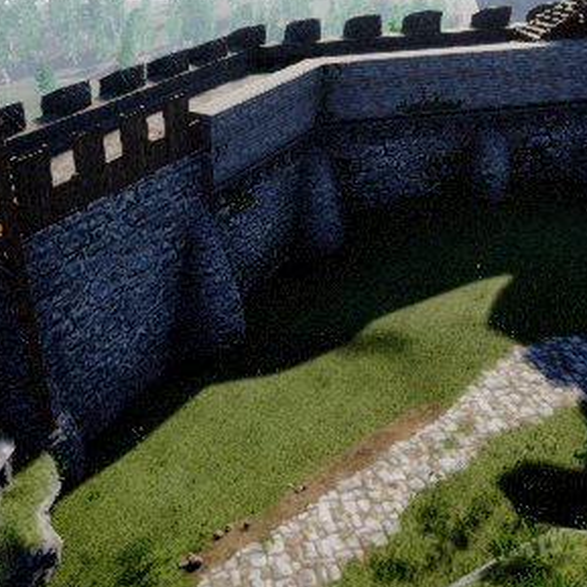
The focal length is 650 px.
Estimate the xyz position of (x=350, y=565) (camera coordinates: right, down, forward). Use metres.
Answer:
(1.04, 5.73, 15.27)

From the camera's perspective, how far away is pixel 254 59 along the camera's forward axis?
2983cm

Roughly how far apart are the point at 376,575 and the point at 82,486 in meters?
8.27

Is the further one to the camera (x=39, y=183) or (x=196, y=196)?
(x=196, y=196)

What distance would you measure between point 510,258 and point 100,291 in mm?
16419

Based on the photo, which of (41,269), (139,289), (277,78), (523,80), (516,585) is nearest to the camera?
(516,585)

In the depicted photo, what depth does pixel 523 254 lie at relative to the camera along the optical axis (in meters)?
27.7

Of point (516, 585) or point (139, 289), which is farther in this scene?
point (139, 289)

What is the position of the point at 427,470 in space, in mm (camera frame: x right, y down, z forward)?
(3071, 4180, 17410)

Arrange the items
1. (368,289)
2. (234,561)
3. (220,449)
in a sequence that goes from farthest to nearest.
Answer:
(368,289)
(220,449)
(234,561)

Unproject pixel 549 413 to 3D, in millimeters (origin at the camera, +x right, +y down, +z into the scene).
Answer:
(6715, 3079, 19791)

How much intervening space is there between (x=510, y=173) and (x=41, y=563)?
27.0 m

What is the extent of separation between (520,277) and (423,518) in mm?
12561

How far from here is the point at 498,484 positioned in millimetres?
17508

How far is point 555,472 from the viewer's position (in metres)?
18.0

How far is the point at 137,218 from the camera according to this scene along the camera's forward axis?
1987 cm

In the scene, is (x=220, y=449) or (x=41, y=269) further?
(x=220, y=449)

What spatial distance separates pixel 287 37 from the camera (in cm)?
3099

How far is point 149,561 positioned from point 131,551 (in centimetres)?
66

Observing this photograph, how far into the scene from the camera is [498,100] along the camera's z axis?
3015cm

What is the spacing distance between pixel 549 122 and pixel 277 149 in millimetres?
14298

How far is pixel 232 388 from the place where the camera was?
22.8 metres

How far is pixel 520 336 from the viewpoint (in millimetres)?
22821
